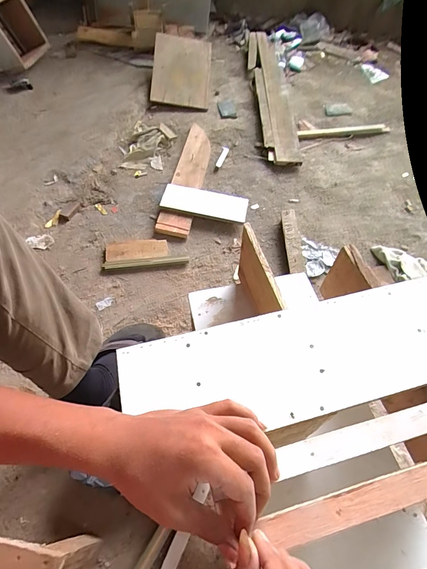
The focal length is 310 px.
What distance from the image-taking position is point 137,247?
2.952 ft

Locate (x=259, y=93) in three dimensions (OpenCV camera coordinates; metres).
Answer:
(0.205, -0.843, 1.379)

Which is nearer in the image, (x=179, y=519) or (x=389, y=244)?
(x=179, y=519)

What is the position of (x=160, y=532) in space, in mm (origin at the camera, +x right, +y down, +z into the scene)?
(-93, 434, 547)

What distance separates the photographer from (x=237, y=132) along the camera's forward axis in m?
1.254

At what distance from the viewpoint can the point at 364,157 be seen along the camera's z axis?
3.978 feet

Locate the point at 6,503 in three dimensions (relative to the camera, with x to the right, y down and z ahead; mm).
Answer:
(-382, 405, 578)

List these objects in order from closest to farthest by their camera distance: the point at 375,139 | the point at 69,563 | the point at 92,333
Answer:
the point at 69,563 → the point at 92,333 → the point at 375,139

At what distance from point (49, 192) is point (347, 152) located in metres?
1.092

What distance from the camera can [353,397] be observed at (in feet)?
1.040

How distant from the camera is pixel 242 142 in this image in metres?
1.223

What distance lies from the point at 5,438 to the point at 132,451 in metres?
0.095

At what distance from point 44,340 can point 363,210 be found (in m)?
1.024

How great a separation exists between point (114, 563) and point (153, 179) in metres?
0.995

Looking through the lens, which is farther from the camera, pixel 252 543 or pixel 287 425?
pixel 287 425

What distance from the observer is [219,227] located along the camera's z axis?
37.84 inches

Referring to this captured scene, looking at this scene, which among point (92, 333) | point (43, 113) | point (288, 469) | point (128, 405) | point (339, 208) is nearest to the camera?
point (288, 469)

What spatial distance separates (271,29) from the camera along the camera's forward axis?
5.825ft

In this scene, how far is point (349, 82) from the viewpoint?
1.520m

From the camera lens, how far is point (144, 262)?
0.872 meters

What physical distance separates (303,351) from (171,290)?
0.540 metres

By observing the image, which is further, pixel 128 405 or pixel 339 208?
pixel 339 208

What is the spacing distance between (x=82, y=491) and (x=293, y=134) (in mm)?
1285
